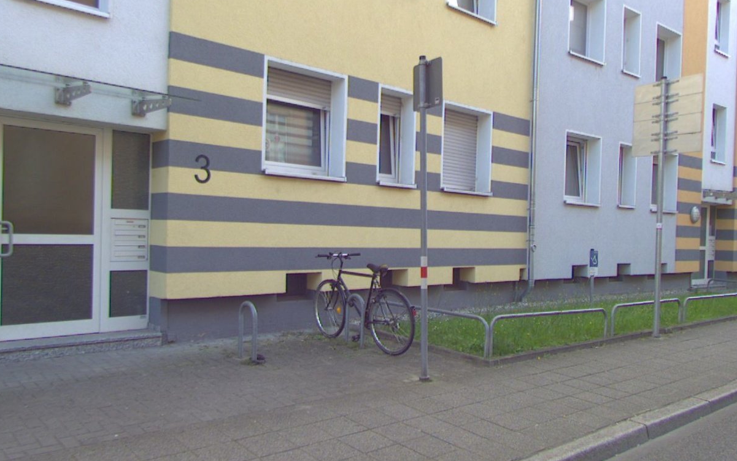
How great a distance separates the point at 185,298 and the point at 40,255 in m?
1.53

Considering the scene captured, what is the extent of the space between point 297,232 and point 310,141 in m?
1.48

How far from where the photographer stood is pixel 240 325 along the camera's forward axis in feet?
20.3

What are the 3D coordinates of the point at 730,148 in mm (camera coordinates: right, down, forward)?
(9638, -2091, 16426)

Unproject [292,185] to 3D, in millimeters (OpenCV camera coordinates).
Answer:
(-954, -539, 7563)

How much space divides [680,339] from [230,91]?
260 inches

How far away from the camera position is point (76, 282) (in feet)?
20.6

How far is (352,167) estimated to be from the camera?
8170 millimetres

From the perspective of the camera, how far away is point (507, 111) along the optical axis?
10.5m

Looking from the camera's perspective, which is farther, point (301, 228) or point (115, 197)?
point (301, 228)

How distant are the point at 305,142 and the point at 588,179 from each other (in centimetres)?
698

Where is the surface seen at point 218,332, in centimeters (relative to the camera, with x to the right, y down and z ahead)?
(-176, 115, 707)

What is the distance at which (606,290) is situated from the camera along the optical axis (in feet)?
42.5

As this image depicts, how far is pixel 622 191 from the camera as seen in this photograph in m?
13.6

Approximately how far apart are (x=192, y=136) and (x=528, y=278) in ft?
22.8

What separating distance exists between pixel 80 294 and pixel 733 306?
10.9 metres

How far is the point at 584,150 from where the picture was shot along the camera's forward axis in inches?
504

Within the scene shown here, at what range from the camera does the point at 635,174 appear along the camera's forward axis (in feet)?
44.0

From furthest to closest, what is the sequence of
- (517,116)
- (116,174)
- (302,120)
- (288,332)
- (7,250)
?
(517,116) > (302,120) > (288,332) > (116,174) > (7,250)

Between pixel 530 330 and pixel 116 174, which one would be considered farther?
pixel 530 330

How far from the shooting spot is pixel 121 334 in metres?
6.38

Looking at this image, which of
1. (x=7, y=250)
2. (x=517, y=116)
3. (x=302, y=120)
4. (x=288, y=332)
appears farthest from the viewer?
(x=517, y=116)

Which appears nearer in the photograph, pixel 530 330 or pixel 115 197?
pixel 115 197
